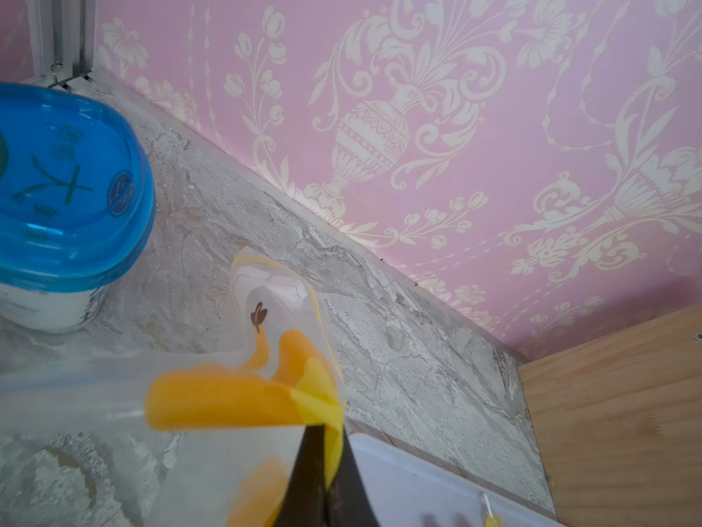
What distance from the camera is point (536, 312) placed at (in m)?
0.512

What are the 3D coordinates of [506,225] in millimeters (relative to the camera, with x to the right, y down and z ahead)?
(202, -47, 407)

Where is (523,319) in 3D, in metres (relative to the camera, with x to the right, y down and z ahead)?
(0.287, 0.088, 0.527)

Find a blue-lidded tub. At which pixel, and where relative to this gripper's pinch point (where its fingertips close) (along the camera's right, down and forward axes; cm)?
(26, 182), offset (-13.2, -8.2, 2.0)

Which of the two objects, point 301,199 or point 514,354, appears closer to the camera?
point 301,199

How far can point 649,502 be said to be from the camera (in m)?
0.339

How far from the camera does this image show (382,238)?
17.39 inches

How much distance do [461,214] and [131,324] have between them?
37.7 cm

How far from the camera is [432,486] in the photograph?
0.948ft

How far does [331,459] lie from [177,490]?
0.537 ft

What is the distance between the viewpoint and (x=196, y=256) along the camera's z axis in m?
0.255

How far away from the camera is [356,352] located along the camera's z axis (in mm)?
319

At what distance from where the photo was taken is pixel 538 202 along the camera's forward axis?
1.252 feet

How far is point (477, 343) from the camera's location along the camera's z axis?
0.484 meters

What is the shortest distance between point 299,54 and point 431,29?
0.128 metres

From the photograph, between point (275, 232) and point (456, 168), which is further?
point (456, 168)

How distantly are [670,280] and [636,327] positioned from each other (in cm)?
8.4

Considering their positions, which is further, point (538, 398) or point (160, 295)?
point (538, 398)
